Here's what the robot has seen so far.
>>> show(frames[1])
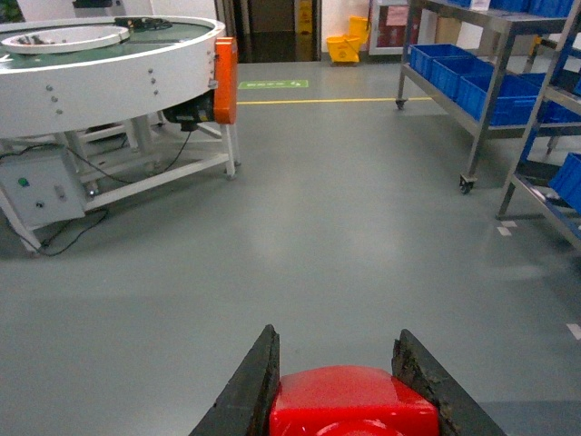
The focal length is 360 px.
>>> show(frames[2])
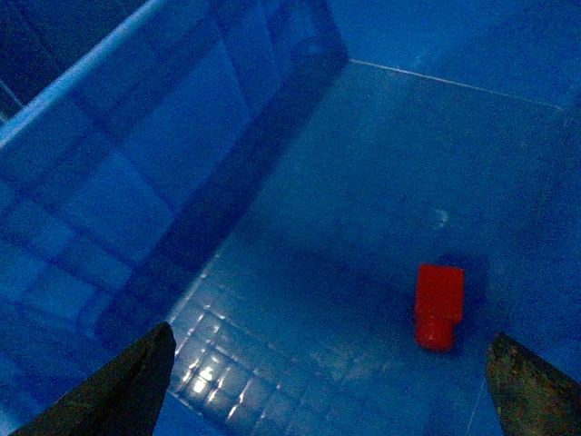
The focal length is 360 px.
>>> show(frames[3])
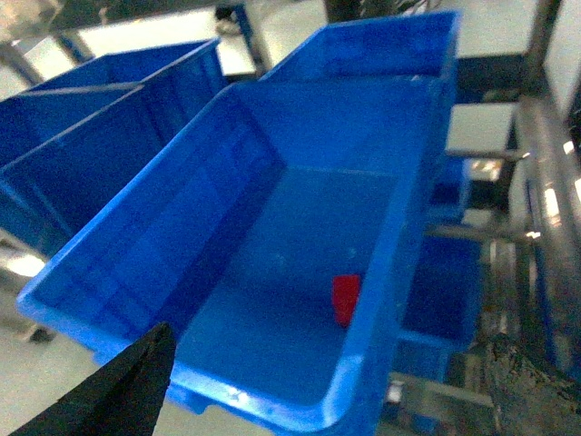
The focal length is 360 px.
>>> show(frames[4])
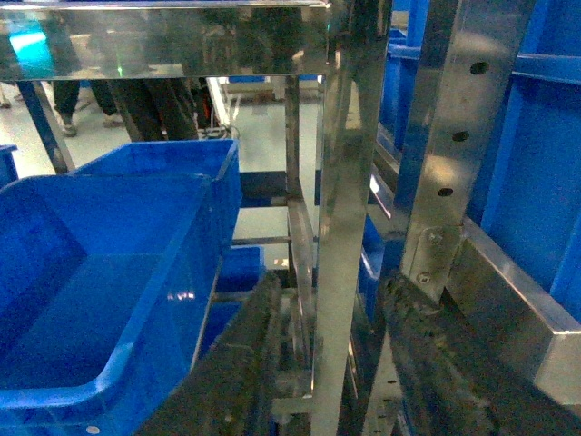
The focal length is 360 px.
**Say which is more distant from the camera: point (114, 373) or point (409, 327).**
Point (114, 373).

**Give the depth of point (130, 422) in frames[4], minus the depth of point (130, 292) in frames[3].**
-0.14 metres.

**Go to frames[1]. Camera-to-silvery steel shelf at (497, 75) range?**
1.72 metres.

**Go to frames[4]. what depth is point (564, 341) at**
0.23 metres.

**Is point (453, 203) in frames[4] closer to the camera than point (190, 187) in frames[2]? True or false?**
True.

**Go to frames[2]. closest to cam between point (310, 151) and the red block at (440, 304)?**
The red block at (440, 304).

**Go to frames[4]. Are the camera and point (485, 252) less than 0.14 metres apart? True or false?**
False.

